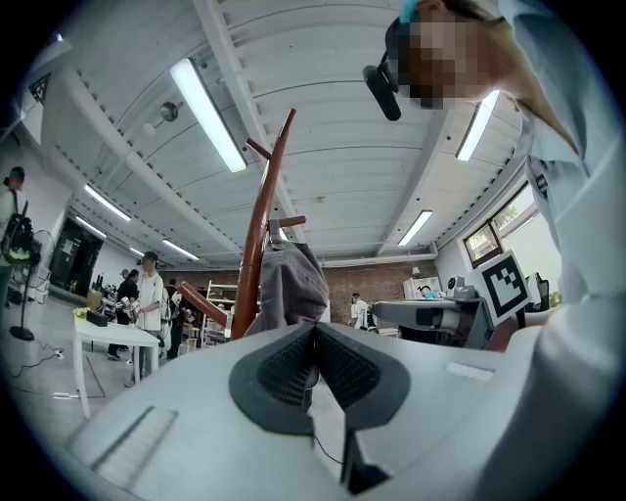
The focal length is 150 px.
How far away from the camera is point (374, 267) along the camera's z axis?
426.0cm

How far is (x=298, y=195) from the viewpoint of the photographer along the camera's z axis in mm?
2301

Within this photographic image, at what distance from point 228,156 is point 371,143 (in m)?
1.600

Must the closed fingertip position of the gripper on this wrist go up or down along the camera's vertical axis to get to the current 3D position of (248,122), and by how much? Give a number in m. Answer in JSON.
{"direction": "up", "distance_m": 1.259}

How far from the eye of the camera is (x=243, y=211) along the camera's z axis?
8.635 ft

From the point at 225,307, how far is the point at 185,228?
2534mm

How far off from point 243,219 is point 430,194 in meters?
3.626

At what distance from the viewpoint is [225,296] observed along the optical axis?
4.361 metres

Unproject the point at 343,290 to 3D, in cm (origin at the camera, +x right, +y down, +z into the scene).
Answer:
(88.6, 119.8, 415.5)

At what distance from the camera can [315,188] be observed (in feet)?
7.118

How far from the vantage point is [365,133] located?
1.373 metres

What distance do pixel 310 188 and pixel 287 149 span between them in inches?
27.99

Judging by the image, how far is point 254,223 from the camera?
24.6 centimetres

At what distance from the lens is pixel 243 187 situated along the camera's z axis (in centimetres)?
209.0

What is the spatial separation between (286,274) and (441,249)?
17.012 feet

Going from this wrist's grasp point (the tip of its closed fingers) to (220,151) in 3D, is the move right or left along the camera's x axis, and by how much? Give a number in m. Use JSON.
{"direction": "left", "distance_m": 0.924}

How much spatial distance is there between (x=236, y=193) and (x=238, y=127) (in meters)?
1.109

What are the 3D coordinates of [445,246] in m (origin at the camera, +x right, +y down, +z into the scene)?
(3.826, -0.083, 3.441)

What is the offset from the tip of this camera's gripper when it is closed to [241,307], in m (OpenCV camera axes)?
(-0.109, 0.029, 0.077)

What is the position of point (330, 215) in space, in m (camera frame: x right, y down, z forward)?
(0.323, -0.640, 2.786)

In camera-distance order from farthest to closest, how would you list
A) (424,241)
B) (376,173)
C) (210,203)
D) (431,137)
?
(424,241) > (210,203) > (376,173) > (431,137)

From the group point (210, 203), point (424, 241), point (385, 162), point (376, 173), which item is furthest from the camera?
point (424, 241)

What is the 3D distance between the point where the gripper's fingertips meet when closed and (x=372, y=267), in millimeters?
4551

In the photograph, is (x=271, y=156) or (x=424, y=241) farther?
(x=424, y=241)

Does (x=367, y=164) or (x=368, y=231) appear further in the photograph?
(x=368, y=231)

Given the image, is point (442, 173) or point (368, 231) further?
point (368, 231)

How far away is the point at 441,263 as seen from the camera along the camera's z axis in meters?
3.625
